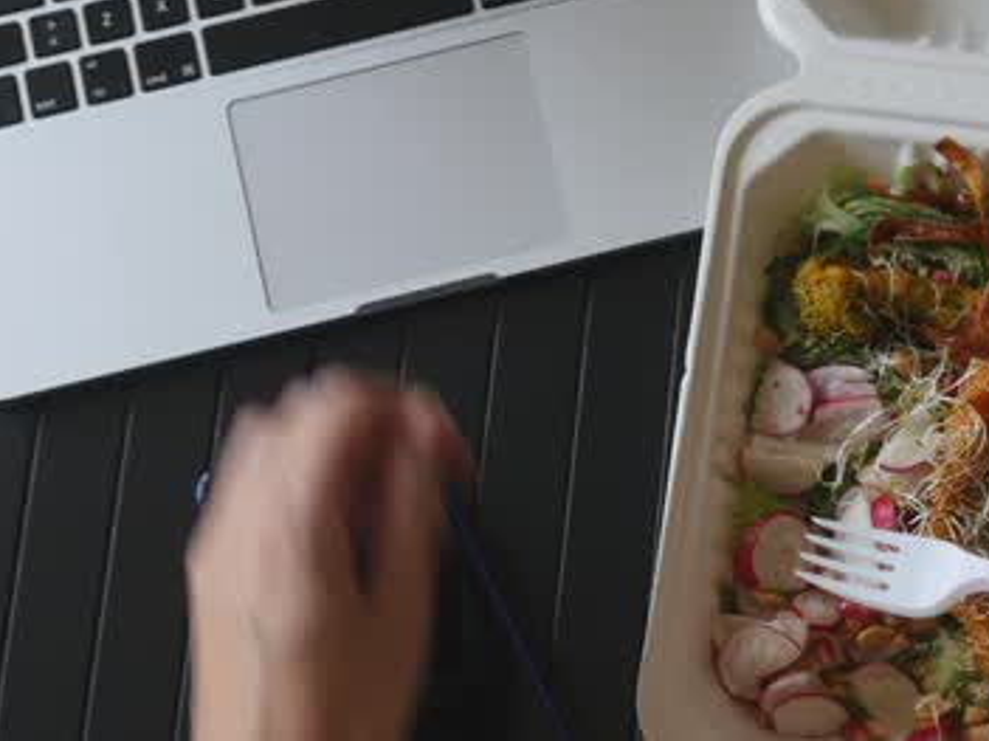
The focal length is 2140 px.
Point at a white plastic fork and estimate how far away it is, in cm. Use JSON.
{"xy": [962, 576], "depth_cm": 67.0}
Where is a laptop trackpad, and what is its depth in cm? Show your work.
Pixel: (398, 173)
Endpoints: (252, 215), (545, 133)
Size in the image = sqrt((545 - 252)**2 + (215 - 133)**2) = 304 px
True size ~ 10.7 cm
Distance from the camera = focal length * true size / size in the image = 2140 * 10.7 / 304 = 75.3 cm
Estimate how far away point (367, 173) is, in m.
0.757
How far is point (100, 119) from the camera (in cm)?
74.9
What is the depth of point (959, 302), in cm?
71.8
